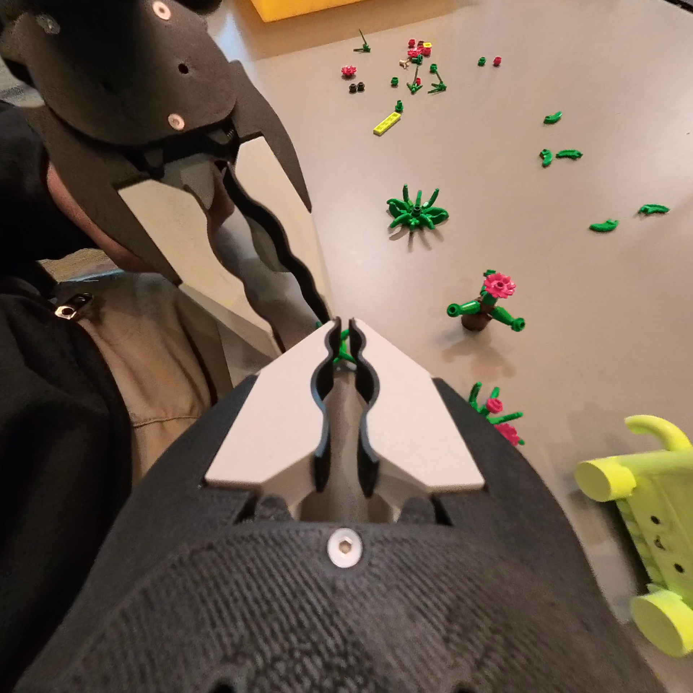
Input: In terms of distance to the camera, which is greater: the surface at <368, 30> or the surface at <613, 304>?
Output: the surface at <368, 30>
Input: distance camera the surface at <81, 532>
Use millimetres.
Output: ~130 millimeters
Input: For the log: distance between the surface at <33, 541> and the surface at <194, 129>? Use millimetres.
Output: ~181 millimeters
